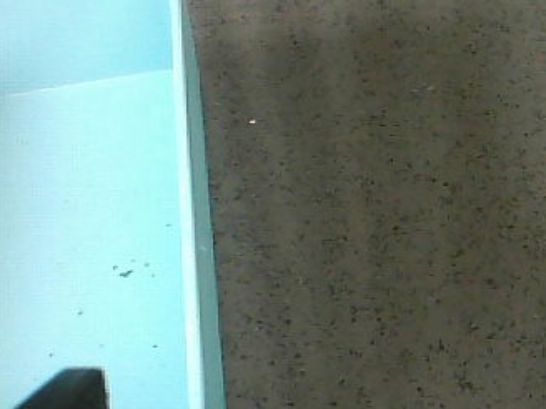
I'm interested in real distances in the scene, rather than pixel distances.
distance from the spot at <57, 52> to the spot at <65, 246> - 0.136 m
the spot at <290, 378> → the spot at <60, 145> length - 0.206 m
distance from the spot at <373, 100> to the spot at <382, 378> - 0.183 m
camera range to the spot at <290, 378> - 0.354 m
